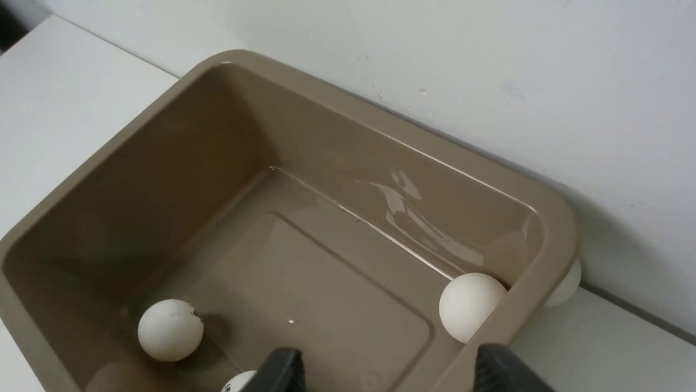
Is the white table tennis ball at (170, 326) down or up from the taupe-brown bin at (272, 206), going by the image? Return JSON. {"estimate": "down"}
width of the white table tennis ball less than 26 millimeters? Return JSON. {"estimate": false}
